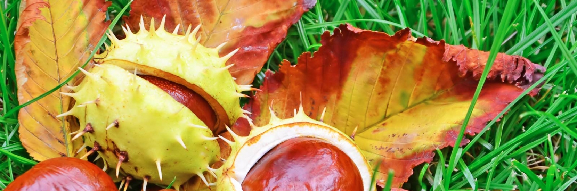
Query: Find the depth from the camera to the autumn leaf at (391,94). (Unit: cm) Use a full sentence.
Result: Seen from the camera, the autumn leaf at (391,94) lies at a depth of 23.2 cm.
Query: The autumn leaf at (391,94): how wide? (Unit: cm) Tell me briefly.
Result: In reality, the autumn leaf at (391,94) is 4.6 cm wide.
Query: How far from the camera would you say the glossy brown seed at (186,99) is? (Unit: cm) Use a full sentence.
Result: The depth of the glossy brown seed at (186,99) is 21.4 cm.
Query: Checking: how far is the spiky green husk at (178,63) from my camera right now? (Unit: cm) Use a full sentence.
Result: From where the picture was taken, the spiky green husk at (178,63) is about 20.8 cm away.
